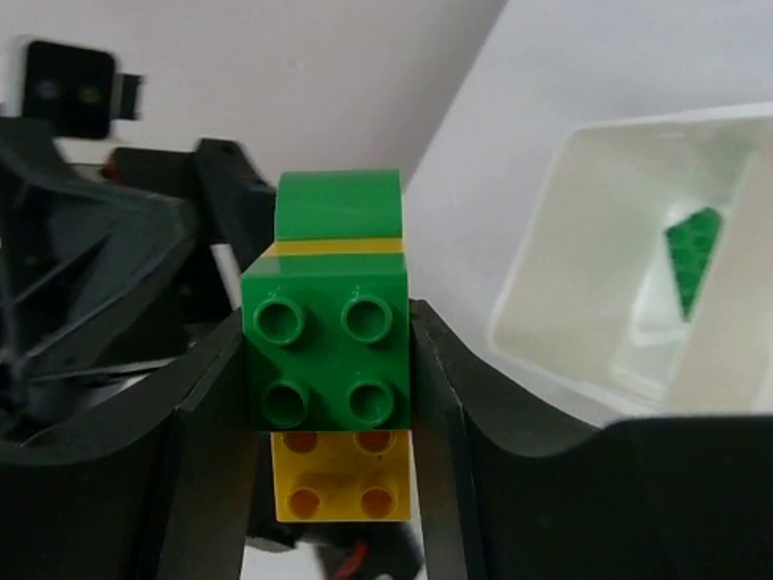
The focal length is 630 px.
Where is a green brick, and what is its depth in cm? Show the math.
Location: (327, 316)
Edges: (250, 345), (408, 341)
Size in the image = sqrt((408 - 250)^2 + (345 - 341)^2) = 158 px
Physical size ≈ 3.0 cm
Distance from the camera = focal length * physical size / size in the image = 630 * 3.0 / 158 = 12.0 cm
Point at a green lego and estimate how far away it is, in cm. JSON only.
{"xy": [693, 240], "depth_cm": 35.5}
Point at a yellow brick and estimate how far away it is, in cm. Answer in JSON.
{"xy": [333, 474], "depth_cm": 13.7}
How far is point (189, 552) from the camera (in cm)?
7.8
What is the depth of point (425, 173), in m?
0.698
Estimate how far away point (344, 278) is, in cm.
11.9
